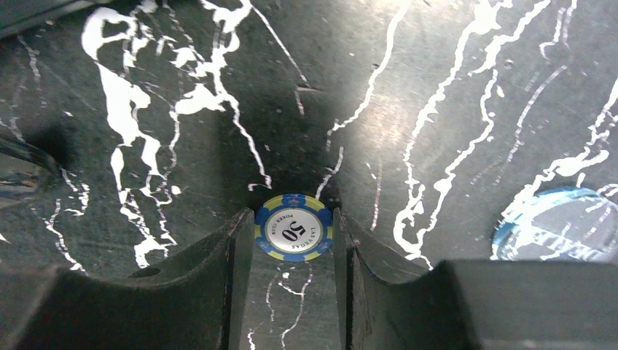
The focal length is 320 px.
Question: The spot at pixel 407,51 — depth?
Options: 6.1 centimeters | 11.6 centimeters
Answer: 11.6 centimeters

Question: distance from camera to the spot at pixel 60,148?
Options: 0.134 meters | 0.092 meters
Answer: 0.134 meters

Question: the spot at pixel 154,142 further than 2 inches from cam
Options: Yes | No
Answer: Yes

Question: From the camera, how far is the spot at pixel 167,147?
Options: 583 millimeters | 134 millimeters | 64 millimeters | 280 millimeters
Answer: 134 millimeters

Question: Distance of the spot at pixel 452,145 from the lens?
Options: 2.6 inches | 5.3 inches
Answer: 5.3 inches

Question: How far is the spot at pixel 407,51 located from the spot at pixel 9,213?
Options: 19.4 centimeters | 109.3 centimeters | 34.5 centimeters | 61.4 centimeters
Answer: 19.4 centimeters

